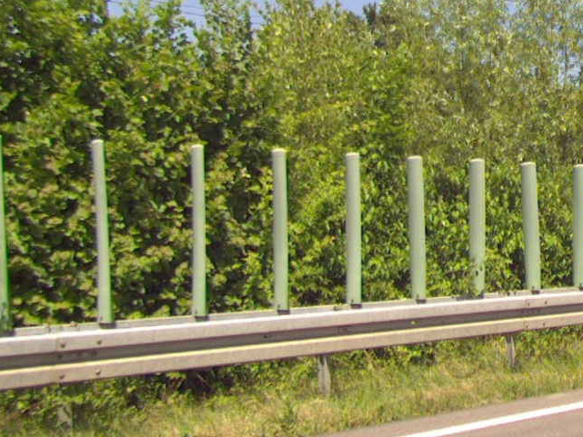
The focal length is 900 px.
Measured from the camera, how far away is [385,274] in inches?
399

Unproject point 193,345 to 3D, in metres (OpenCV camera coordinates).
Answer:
(-0.64, 0.84, 6.45)

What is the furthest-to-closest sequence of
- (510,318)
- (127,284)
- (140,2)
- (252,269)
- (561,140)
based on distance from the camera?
(561,140), (140,2), (252,269), (127,284), (510,318)

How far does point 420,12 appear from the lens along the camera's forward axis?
44.8ft

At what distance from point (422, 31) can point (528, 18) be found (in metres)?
1.74

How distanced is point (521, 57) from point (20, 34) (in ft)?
21.7

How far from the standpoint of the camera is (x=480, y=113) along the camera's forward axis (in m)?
13.1

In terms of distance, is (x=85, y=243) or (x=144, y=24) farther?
(x=144, y=24)

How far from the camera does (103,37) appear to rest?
886 centimetres

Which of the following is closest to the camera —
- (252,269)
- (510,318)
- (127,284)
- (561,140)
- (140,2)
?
(510,318)

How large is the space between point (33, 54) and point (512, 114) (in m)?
6.10

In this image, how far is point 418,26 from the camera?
14346mm

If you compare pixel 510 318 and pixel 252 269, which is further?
pixel 252 269

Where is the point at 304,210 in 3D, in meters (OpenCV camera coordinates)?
(0.15, -0.08, 9.47)

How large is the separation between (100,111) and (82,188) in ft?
3.16

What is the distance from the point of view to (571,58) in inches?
506

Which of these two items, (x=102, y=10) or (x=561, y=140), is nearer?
(x=102, y=10)

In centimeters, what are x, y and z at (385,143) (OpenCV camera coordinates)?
(116, -89, 1105)

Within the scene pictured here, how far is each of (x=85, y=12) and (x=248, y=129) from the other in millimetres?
1865

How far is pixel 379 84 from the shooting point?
11.1m

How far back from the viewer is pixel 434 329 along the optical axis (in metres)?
7.38

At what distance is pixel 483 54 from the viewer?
12.5 m

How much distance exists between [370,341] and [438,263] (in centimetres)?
389
